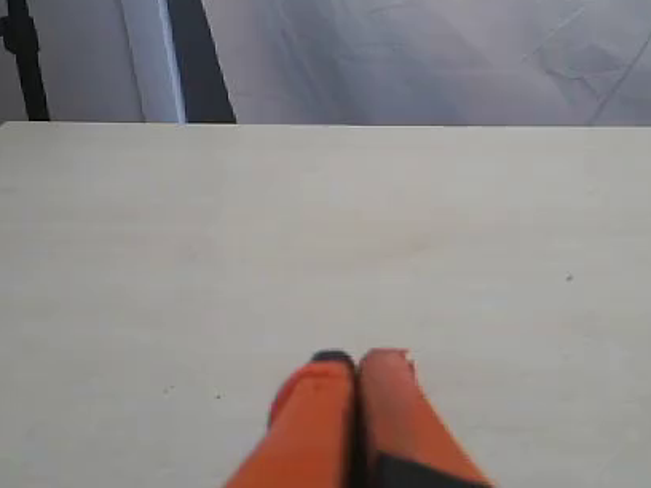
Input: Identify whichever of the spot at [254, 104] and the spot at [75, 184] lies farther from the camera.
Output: spot at [254, 104]
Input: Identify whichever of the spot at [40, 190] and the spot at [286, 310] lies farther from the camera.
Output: spot at [40, 190]
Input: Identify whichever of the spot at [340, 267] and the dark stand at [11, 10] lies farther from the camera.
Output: dark stand at [11, 10]
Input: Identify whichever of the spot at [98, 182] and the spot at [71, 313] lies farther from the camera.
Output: spot at [98, 182]
